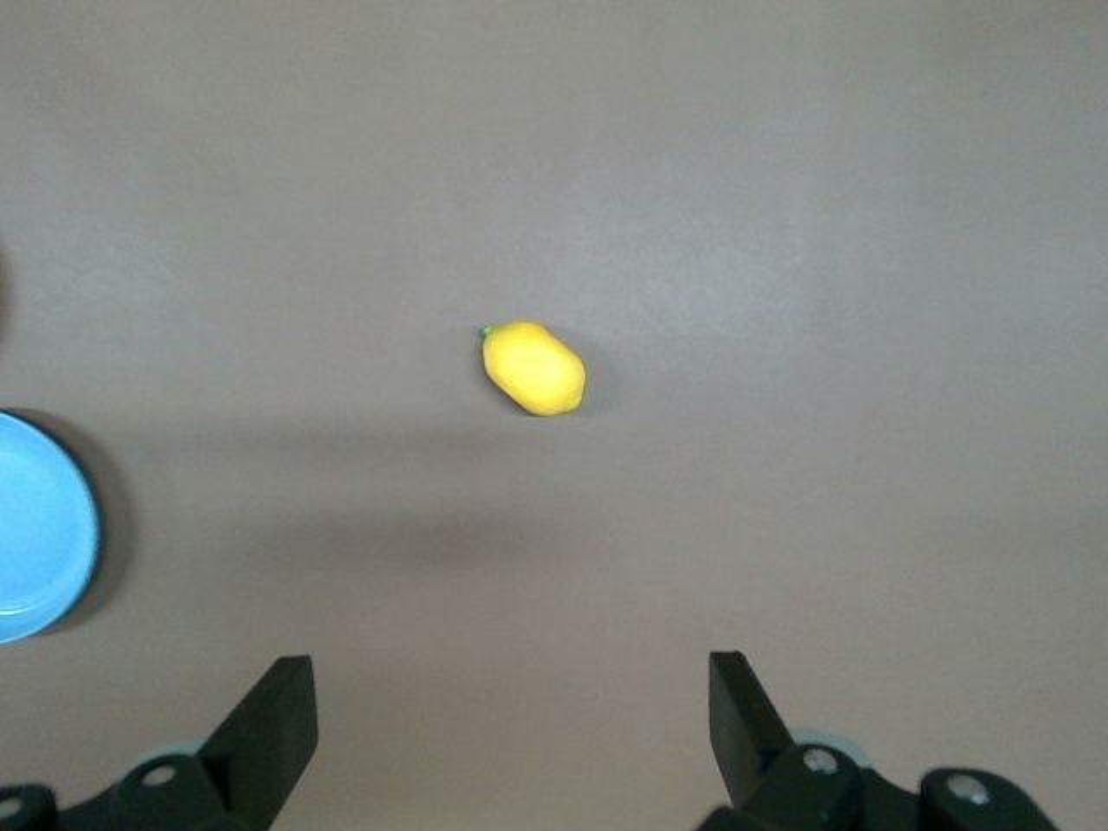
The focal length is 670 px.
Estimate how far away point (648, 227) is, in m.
0.538
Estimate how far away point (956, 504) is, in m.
0.563
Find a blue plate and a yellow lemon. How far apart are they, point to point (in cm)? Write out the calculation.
Blue plate: pixel (35, 547), depth ≈ 55.2 cm
Yellow lemon: pixel (535, 369), depth ≈ 49.0 cm
Gap across the image ≈ 44.3 cm
Depth gap = 55.2 - 49.0 = 6.2 cm
Straight-line distance = √(gap across the image² + depth gap²) = √(44.3² + 6.2²) = 44.7 cm
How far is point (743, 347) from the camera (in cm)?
54.8
